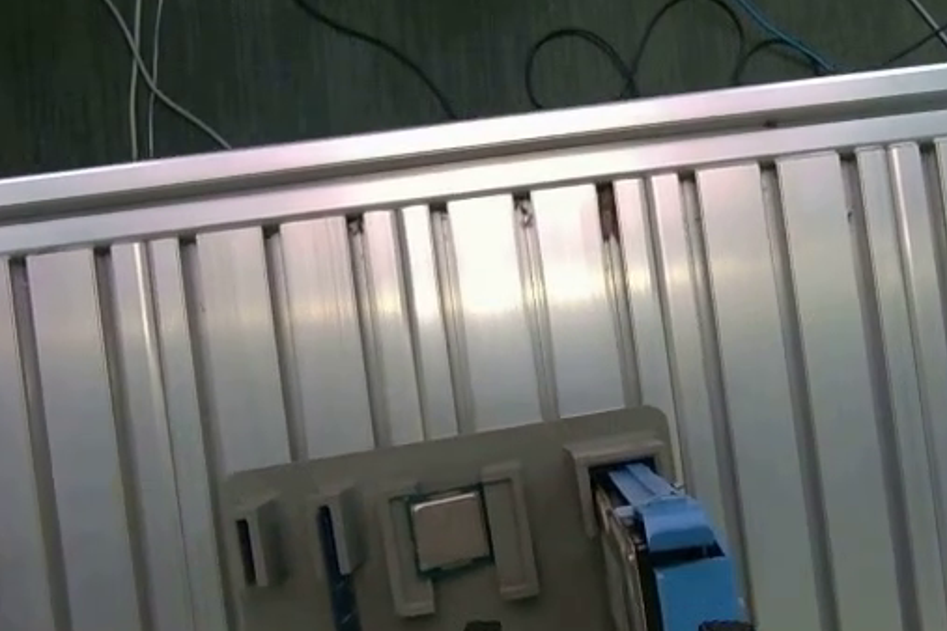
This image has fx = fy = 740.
To grasp the square chip @ (449, 531), what opening width is needed in mm? Digits only.
31

How far from the disk @ (665, 555) is the holder @ (523, 469) in mm? Digits only.
153

Seen from the camera, which is farther off, the disk @ (665, 555) or the holder @ (523, 469)?
holder

depth of the square chip @ (449, 531)
Report lengths in mm. Digits only.
332

